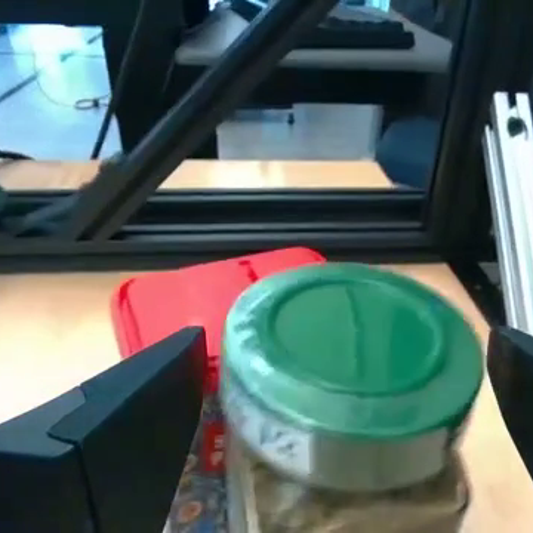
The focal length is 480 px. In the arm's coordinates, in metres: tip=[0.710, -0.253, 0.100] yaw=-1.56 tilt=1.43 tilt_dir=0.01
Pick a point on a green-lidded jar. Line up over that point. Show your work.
Green-lidded jar: pixel (348, 356)
Where the gripper would land: (345, 354)
Gap right in the picture ≈ -0.003 m
Gap up in the picture ≈ -0.024 m
Picture right, in the arm's axes = (cos(yaw), sin(yaw)) = (cos(-1.56), sin(-1.56)) = (0.011, -1.000)
Picture up, in the arm's axes = (-sin(yaw), cos(yaw)) = (1.000, 0.011)
Move = gap right × picture right + gap up × picture up = -0.003 × (0.011, -1.000) + (-0.024) × (1.000, 0.011) = (-0.024, 0.003) m
New position = tip + move = (0.710, -0.253) + (-0.024, 0.003) = (0.686, -0.250) m
Length of the move = √((-0.024)² + 0.003²) = 0.024 m
Lined up to begin with (within 0.02 m)? 0.024 ≥ 0.02, so no
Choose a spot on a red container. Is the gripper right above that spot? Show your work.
Red container: pixel (171, 296)
Where the gripper would land: (345, 354)
Gap right in the picture ≈ -0.046 m
Gap up in the picture ≈ 0.024 m
Picture right, in the arm's axes = (cos(yaw), sin(yaw)) = (cos(-1.56), sin(-1.56)) = (0.011, -1.000)
Picture up, in the arm's axes = (-sin(yaw), cos(yaw)) = (1.000, 0.011)
Move = gap right × picture right + gap up × picture up = -0.046 × (0.011, -1.000) + 0.024 × (1.000, 0.011) = (0.023, 0.046) m
New position = tip + move = (0.710, -0.253) + (0.023, 0.046) = (0.733, -0.207) m
Length of the move = √(0.023² + 0.046²) = 0.051 m
Lined up (within 0.02 m)? 0.051 ≥ 0.02, so no
